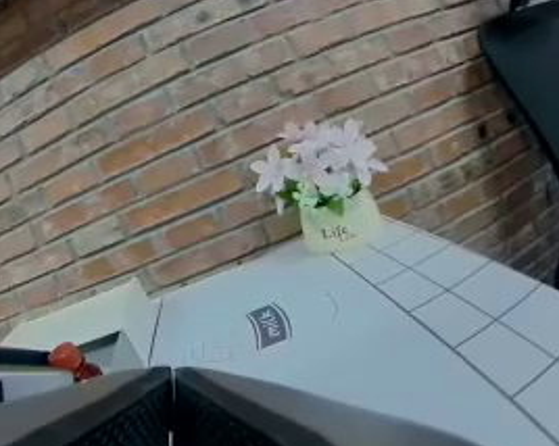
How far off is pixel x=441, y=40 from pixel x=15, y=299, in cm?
107.8
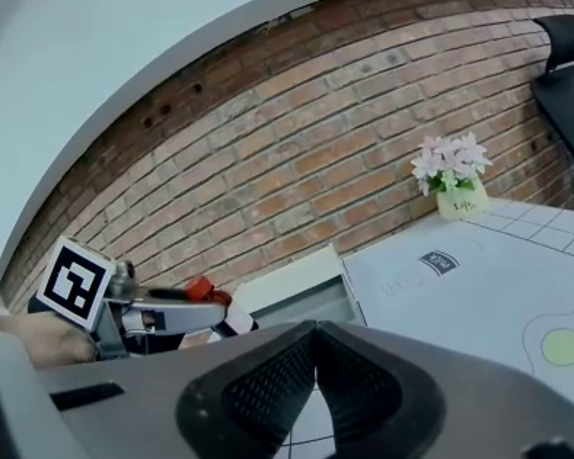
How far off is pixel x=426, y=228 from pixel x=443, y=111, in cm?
34.5
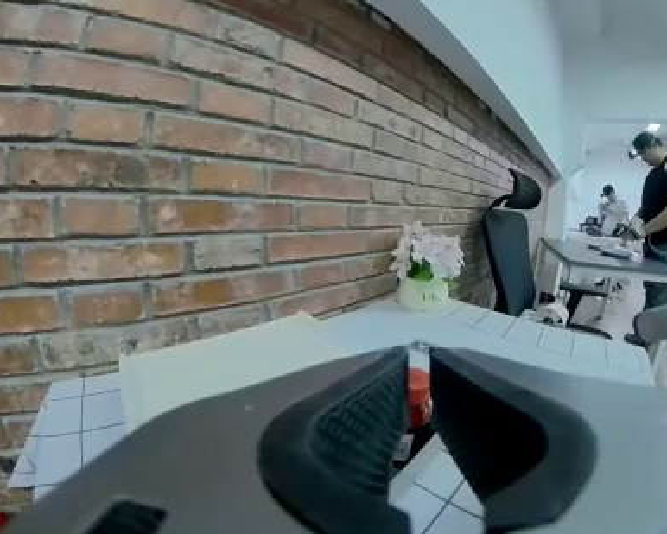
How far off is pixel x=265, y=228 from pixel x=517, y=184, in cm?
92.2
